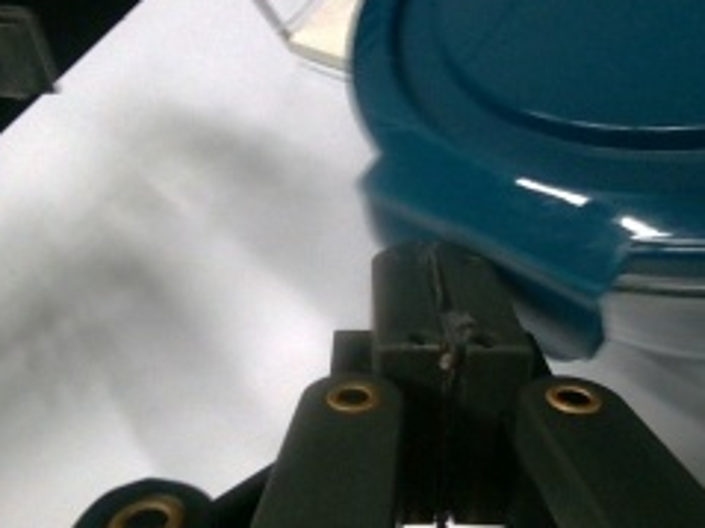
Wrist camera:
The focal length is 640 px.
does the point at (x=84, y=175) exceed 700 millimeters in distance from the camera No
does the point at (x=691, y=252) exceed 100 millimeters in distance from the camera No
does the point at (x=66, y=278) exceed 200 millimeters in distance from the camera Yes
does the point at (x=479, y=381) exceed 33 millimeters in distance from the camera Yes
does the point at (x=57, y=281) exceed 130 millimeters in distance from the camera Yes
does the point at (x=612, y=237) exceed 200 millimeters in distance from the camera No
